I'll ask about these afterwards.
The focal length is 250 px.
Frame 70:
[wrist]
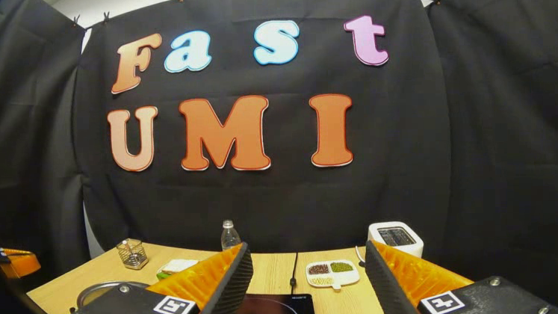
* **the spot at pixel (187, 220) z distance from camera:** 0.94 m
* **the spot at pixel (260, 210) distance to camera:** 0.92 m
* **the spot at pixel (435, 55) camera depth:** 0.83 m
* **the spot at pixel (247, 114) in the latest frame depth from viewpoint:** 0.91 m
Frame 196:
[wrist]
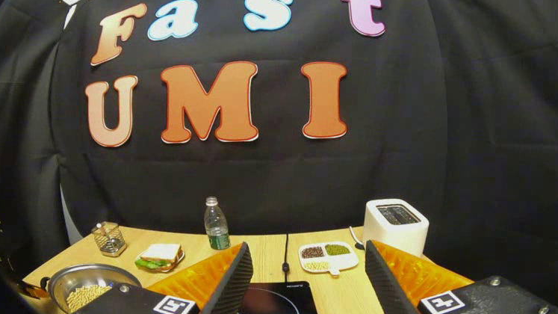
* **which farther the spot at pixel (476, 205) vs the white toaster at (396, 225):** the spot at pixel (476, 205)
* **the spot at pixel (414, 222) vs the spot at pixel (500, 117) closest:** the spot at pixel (414, 222)
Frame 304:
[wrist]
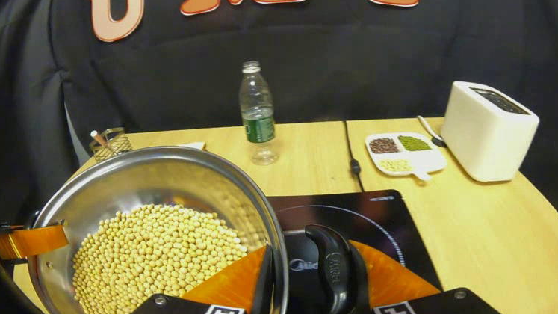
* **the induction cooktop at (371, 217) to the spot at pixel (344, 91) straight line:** 0.48 m
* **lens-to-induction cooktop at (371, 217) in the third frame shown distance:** 0.28 m
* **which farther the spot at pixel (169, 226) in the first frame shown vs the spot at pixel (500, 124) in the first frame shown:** the spot at pixel (169, 226) in the first frame shown
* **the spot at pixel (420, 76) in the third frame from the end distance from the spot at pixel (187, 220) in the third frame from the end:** 1.23 m
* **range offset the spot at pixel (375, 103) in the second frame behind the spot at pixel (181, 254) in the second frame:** 0.16 m
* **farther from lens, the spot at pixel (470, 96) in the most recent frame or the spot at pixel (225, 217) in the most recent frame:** the spot at pixel (470, 96) in the most recent frame
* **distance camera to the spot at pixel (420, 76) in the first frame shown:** 0.85 m
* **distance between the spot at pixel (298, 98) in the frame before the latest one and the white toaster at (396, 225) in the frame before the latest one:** 0.57 m
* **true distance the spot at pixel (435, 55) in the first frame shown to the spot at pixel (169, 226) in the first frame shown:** 1.49 m
